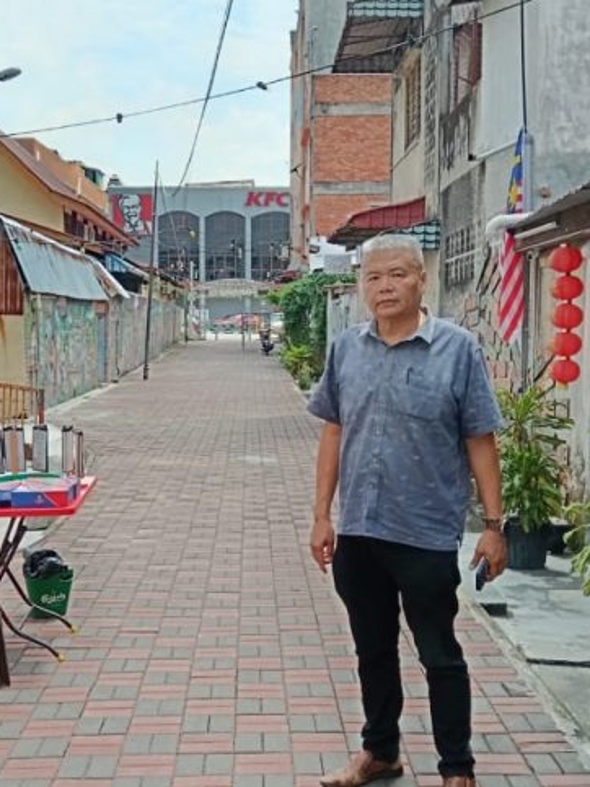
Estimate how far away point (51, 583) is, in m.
6.68
